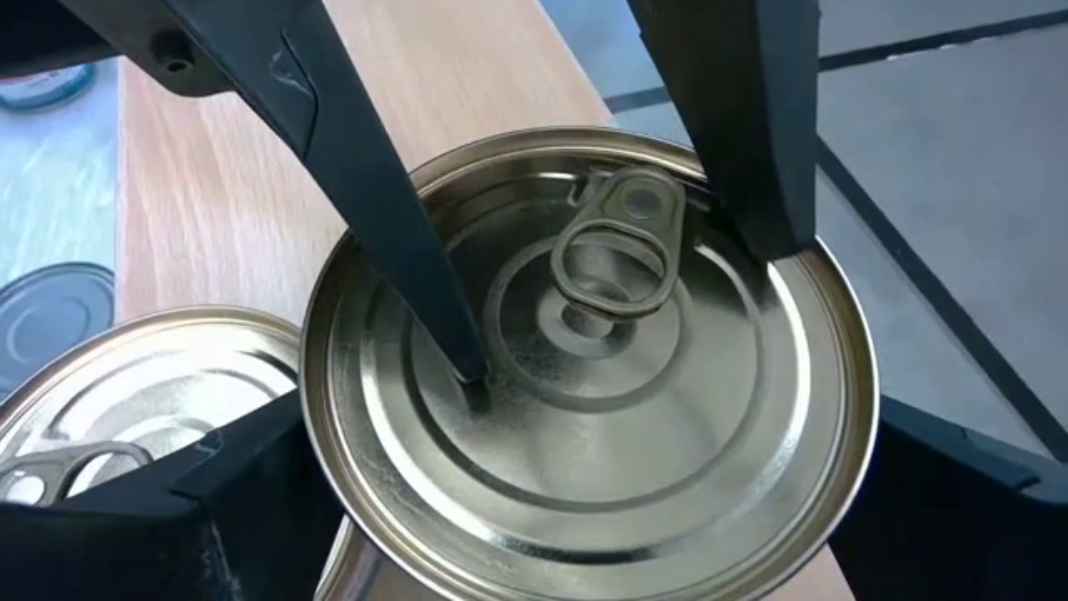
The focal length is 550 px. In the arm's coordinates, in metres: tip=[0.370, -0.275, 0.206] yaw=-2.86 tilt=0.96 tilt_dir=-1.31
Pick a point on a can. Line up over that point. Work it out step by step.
Can: at (639, 469)
Spot straight below the gripper: (587, 393)
Offset right in the image ≈ 0.004 m
Offset up in the image ≈ -0.023 m
Image right, in the arm's axes = (cos(yaw), sin(yaw)) = (cos(-2.86), sin(-2.86)) = (-0.961, -0.278)
Image up, in the arm's axes = (-sin(yaw), cos(yaw)) = (0.278, -0.961)
Move = offset right · image right + offset up · image up = 0.004 · (-0.961, -0.278) + (-0.023) · (0.278, -0.961) = (-0.010, 0.021) m
New position = tip + move = (0.370, -0.275) + (-0.010, 0.021) = (0.360, -0.254) m
Distance to move = √((-0.010)² + 0.021²) = 0.023 m
Lined up to begin with (within 0.02 m)? 0.023 ≥ 0.02, so no
